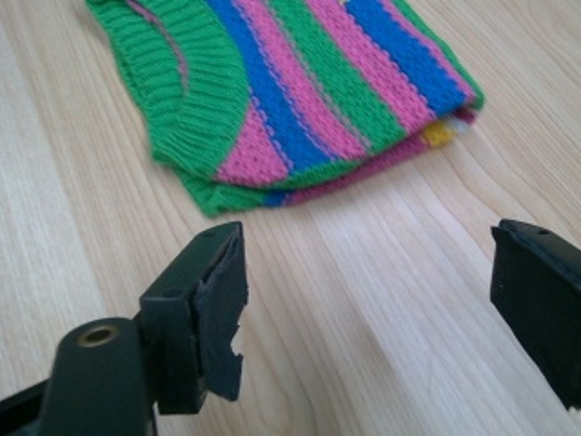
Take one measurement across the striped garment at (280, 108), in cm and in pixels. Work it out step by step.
True size ≈ 13.8 cm
Endpoints: (140, 108), (478, 108)
Size in the image = 478 - 140 = 338 px
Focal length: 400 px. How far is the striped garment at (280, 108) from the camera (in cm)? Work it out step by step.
Distance from the camera = focal length * true size / size in the image = 400 * 13.8 / 338 = 16.3 cm
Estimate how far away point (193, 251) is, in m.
0.081
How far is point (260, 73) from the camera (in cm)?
16.0
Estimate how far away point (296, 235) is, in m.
0.150
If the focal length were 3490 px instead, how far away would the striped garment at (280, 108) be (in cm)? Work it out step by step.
Distance from the camera = focal length * true size / size in the image = 3490 * 13.8 / 338 = 142.5 cm
